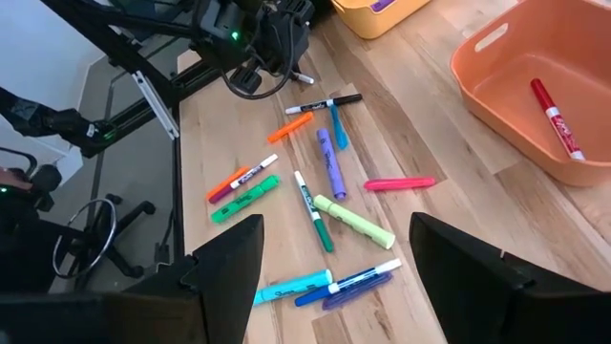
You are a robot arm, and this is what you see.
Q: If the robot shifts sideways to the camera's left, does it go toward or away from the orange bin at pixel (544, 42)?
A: Away from
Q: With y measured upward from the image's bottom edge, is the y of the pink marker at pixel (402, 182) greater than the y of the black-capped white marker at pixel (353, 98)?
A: No
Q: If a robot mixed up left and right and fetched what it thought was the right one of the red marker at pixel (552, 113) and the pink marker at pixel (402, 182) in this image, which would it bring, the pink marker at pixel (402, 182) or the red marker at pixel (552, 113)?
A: The pink marker
